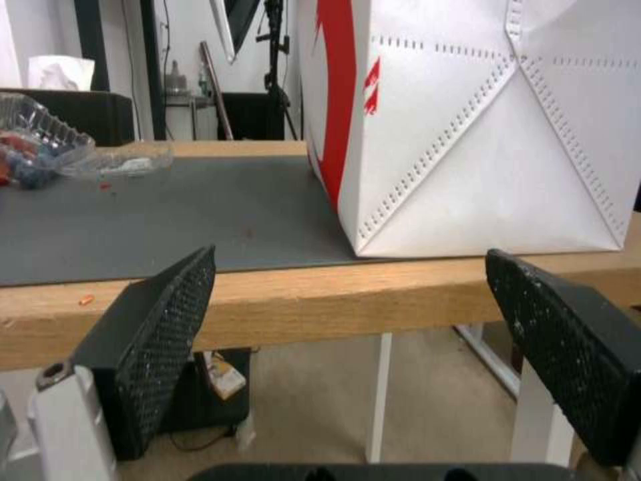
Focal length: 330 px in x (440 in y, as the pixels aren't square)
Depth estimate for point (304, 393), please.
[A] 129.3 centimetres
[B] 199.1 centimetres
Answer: A
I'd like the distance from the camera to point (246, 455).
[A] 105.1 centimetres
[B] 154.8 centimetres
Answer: A
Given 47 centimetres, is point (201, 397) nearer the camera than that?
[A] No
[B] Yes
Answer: A
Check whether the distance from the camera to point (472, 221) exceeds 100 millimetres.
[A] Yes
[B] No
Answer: A
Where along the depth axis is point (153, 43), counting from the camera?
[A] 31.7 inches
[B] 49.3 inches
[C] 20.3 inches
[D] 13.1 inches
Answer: B
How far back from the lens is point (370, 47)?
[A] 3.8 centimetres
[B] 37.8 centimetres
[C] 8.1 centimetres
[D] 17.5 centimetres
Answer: D
